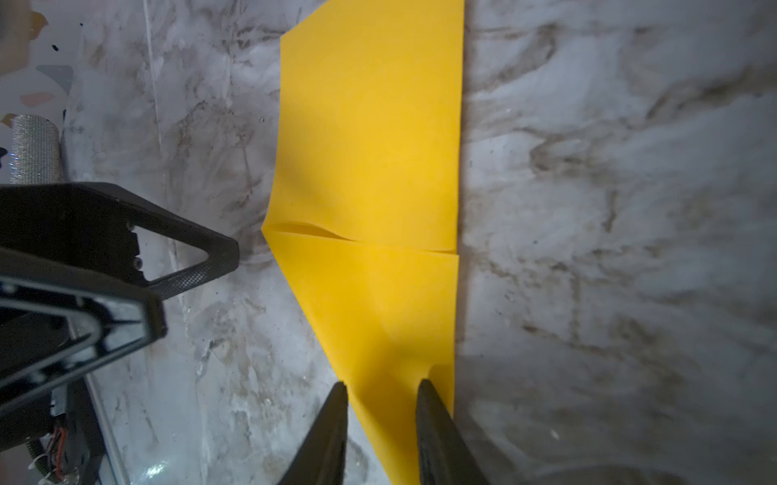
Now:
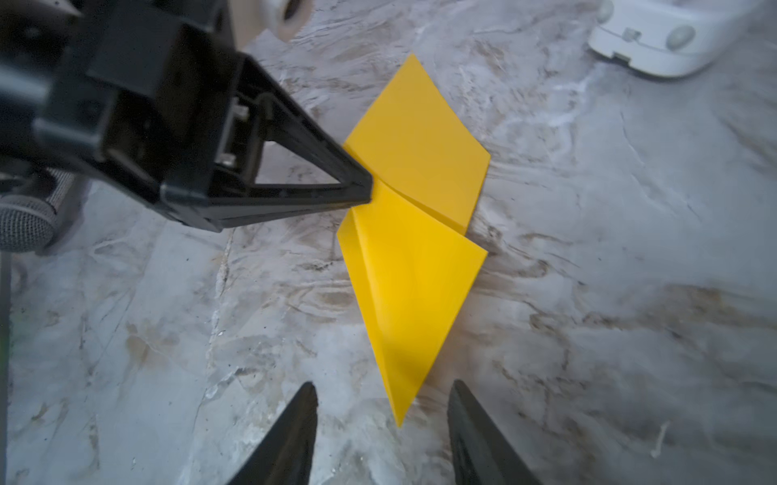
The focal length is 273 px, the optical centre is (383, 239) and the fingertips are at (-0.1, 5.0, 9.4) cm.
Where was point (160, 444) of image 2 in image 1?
[183, 419]
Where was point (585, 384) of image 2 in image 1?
[657, 246]
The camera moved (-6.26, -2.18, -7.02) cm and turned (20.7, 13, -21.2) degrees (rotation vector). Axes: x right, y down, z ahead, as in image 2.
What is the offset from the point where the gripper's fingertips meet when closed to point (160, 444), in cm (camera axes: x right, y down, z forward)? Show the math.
Same point in image 1: (183, 419)
Lens distortion: small
Without the rotation = (183, 419) rotated by (-20.7, -13, 21.2) degrees = (-189, 532)
Parallax in x = -189 − 160 = -349 px
Pixels from centre = -189 − 383 = -572 px
Depth = (focal length × move right − pixels from centre × move ahead) ÷ parallax = (273 × (-6.26) − (-572) × (-7.02)) ÷ (-349) = (-1708.98 − 4015.44) ÷ (-349) = -5724.42 ÷ (-349) = 16.4 cm
Right of the camera ≈ -13.5 cm
Down from the camera ≈ 11.6 cm
From the fingertips = (right, down, depth) − fingertips = (-13.5, 11.6, 16.4) − (-0.1, 5.0, 9.4) = (-13.4, 6.6, 7.0) cm
Between the fingers? no
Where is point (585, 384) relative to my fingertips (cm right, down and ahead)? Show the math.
Same point in image 1: (657, 246)
Lens distortion: small, but non-square pixels can throw off triangulation
Estimated depth ≈ 14.3 cm
Right of the camera ≈ 10.6 cm
Down from the camera ≈ 7.1 cm
From the fingertips = (right, down, depth) − fingertips = (10.6, 7.1, 14.3) − (-0.1, 5.0, 9.4) = (10.7, 2.1, 4.9) cm
Between the fingers? no
